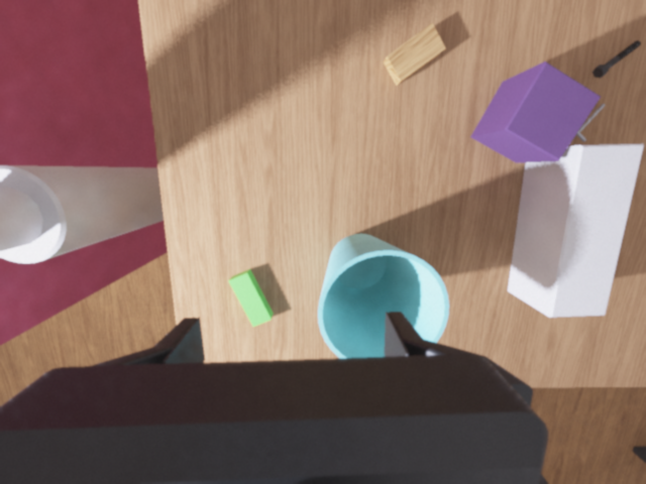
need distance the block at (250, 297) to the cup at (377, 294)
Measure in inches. Roughly 5.0 inches
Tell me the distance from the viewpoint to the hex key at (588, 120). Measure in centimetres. Roughly 27.3 centimetres
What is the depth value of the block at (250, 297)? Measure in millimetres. Roughly 295 millimetres
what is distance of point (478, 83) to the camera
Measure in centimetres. Roughly 26.5 centimetres
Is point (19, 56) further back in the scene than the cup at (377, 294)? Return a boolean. True
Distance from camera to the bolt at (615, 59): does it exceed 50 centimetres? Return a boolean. False
